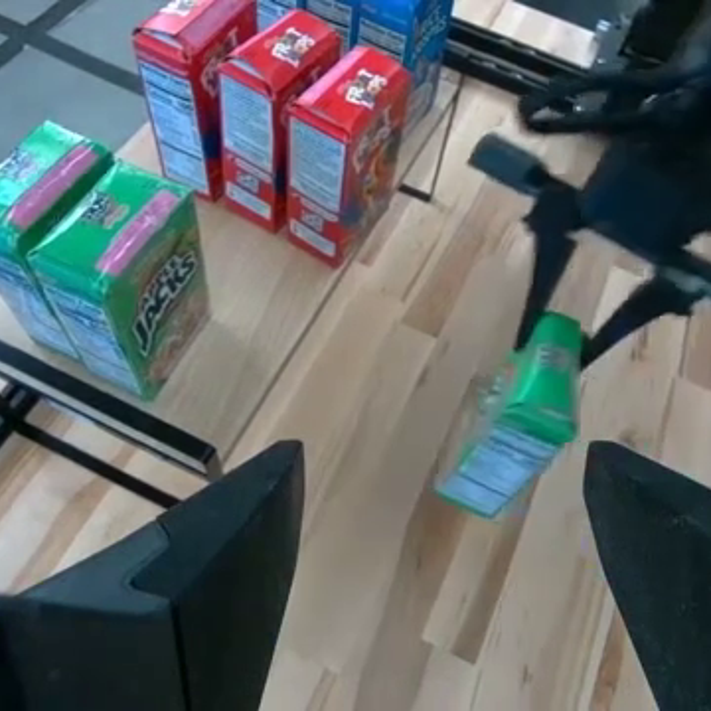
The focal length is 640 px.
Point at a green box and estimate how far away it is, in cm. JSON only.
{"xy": [117, 259], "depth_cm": 28.9}
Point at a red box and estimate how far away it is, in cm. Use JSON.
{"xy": [287, 56], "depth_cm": 36.3}
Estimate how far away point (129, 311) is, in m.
0.311
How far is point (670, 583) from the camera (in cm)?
8.0
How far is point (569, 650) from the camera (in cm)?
48.6
